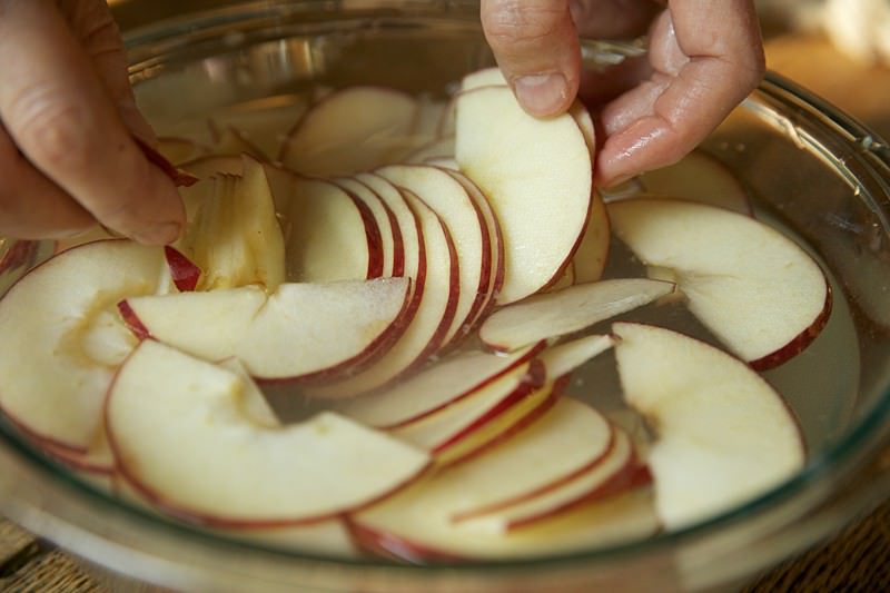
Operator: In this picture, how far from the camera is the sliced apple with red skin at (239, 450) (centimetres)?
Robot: 33.3 cm
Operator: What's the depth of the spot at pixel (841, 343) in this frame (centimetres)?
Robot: 39.3 cm
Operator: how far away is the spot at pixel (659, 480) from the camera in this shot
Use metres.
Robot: 0.333 m
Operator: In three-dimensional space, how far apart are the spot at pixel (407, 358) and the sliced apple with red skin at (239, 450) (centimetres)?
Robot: 5.5 cm
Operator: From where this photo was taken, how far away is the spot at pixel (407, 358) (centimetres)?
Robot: 37.1 cm
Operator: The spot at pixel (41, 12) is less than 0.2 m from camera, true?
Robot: no
